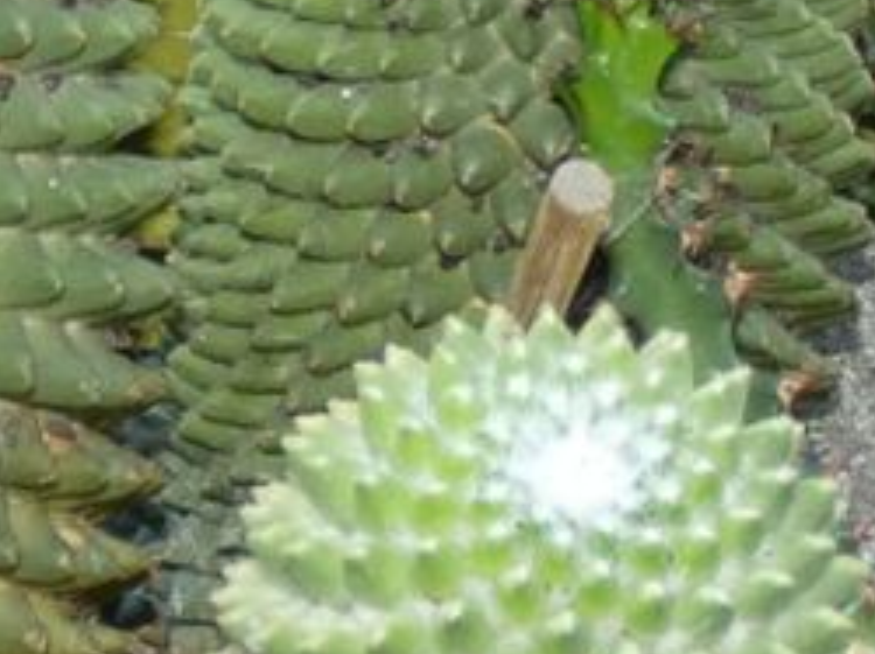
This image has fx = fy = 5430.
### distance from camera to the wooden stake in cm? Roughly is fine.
71 centimeters

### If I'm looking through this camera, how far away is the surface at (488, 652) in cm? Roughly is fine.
63 centimeters

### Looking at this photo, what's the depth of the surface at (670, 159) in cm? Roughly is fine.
75 centimeters

